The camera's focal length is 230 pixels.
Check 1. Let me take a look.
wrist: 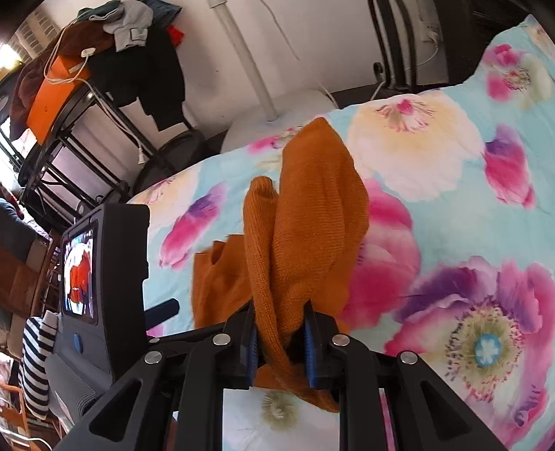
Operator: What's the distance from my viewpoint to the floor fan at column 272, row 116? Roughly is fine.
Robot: around 57 centimeters
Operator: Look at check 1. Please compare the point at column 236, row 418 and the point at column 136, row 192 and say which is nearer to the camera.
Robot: the point at column 236, row 418
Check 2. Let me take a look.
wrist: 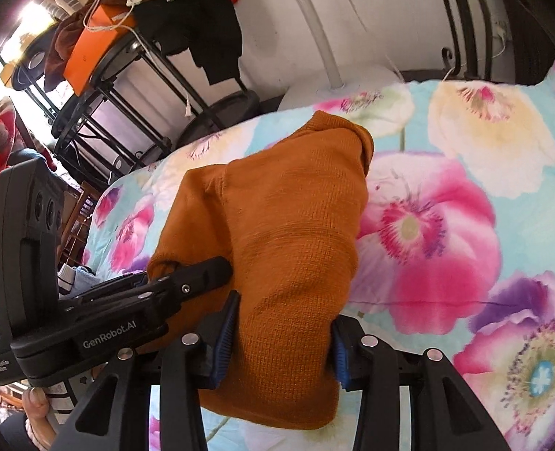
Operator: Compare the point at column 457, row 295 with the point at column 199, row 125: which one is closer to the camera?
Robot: the point at column 457, row 295
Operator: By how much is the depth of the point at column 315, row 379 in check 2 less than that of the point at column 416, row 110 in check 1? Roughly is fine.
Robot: 21 centimeters
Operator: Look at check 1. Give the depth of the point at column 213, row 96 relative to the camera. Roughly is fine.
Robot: around 69 centimeters
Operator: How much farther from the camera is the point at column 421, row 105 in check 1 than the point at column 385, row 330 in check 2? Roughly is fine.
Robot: 12 centimeters
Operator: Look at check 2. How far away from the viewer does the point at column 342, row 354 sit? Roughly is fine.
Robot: around 7 centimeters
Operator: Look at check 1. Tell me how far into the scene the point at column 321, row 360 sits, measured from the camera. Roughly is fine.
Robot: around 7 centimeters
